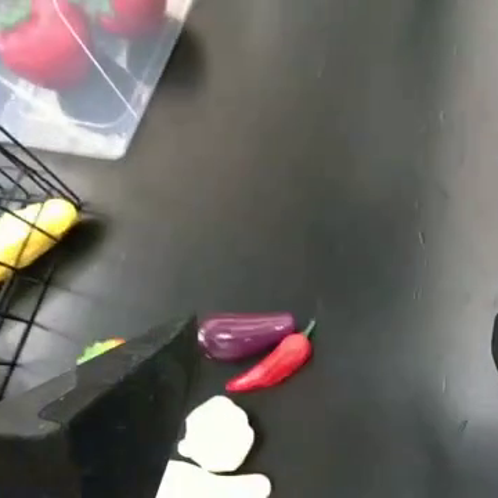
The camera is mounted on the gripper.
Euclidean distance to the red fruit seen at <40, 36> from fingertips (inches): 9.8
